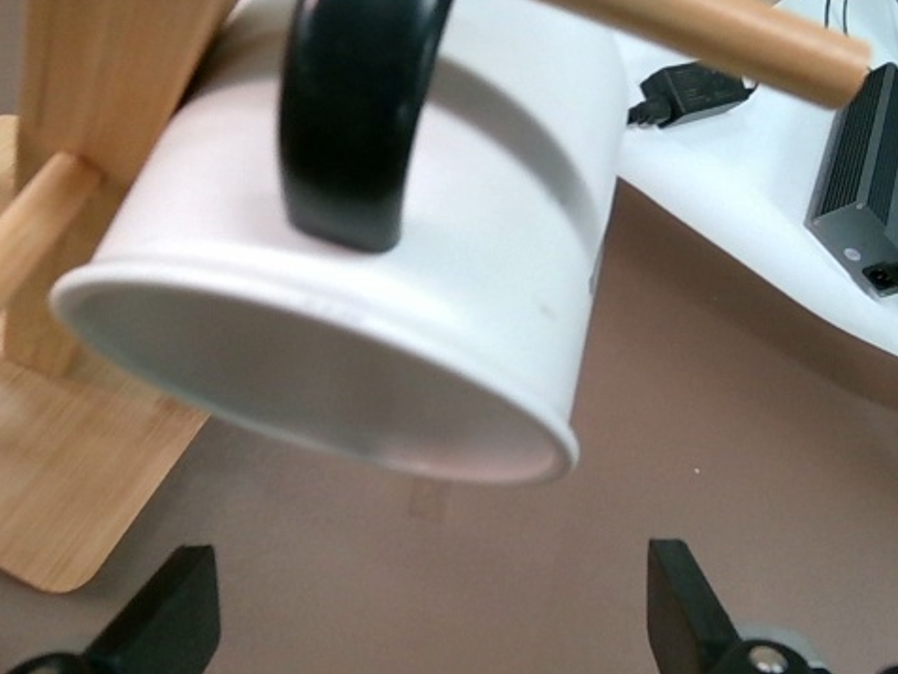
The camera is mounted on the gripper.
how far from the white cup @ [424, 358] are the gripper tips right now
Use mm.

Looks like 86 mm.

